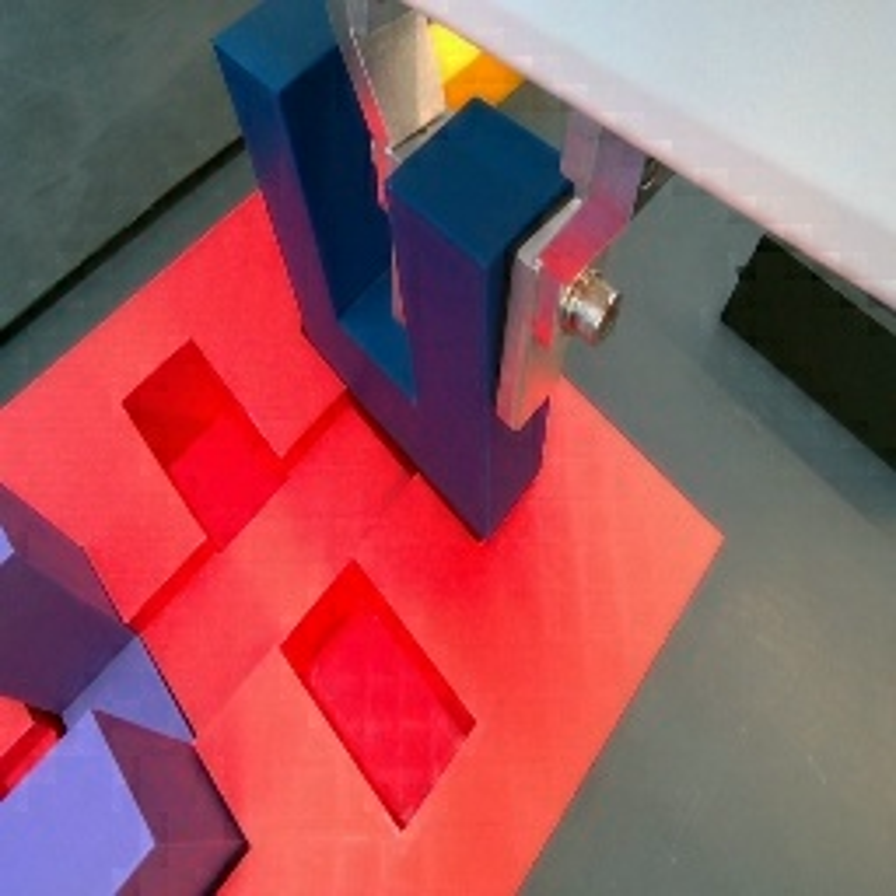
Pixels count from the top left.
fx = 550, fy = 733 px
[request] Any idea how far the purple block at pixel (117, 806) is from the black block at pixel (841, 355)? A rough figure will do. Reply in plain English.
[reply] Approximately 310 mm.
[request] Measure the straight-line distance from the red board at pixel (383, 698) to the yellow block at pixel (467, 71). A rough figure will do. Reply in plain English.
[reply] ~268 mm
